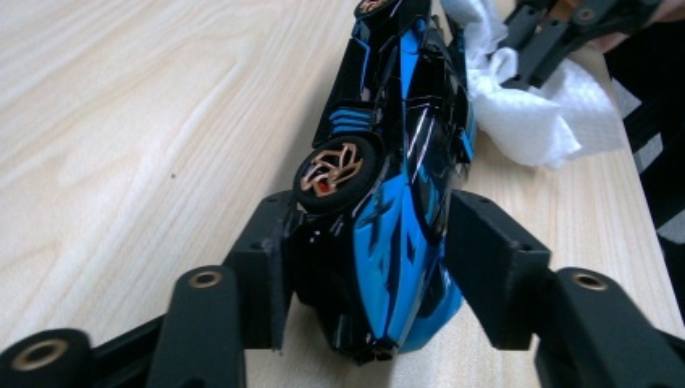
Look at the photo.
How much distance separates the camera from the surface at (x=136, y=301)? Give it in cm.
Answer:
approx. 10.8 centimeters
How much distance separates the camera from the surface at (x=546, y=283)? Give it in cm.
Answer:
approx. 6.7 centimeters
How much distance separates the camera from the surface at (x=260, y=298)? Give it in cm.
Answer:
approx. 6.9 centimeters
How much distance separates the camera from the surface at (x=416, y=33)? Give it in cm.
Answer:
approx. 10.2 centimeters
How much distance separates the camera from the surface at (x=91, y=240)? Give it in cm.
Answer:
approx. 11.5 centimeters
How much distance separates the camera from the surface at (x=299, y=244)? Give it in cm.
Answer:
approx. 8.1 centimeters
